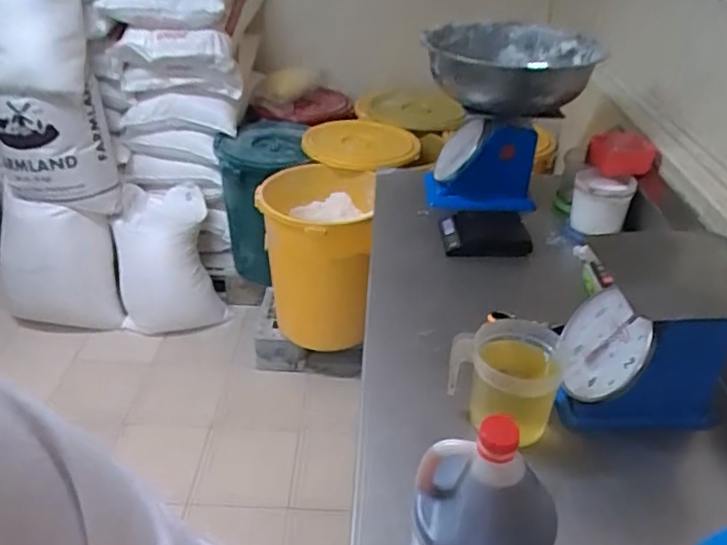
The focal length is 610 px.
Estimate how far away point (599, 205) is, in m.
1.440
